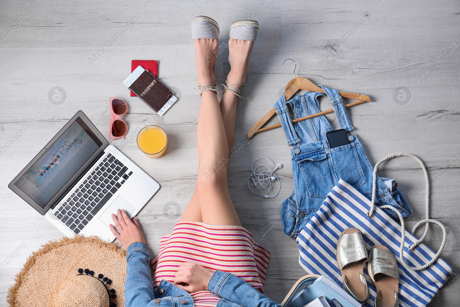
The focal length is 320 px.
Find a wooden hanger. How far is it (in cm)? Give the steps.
Location: (291, 92)
Opposite edges: (247, 131), (367, 95)
Apparent size = √((367 - 247)² + (131 - 95)²) = 125 px
Real size ≈ 43.0 cm
Depth = focal length × real size / apparent size = 320 × 43.0 / 125 = 110.1 cm
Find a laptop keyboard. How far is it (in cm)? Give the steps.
Location: (93, 193)
Opposite edges: (64, 223), (121, 163)
Apparent size = √((121 - 64)² + (223 - 163)²) = 83 px
Real size ≈ 26.4 cm
Depth = focal length × real size / apparent size = 320 × 26.4 / 83 = 101.8 cm
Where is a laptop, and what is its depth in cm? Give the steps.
Location: (82, 181)
Opposite edges: (23, 169), (150, 196)
Apparent size = √((150 - 23)² + (196 - 169)²) = 130 px
Real size ≈ 40.8 cm
Depth = focal length × real size / apparent size = 320 × 40.8 / 130 = 100.4 cm
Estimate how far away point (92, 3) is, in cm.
114.6
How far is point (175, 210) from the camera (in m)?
1.058
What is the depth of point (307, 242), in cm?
99.9
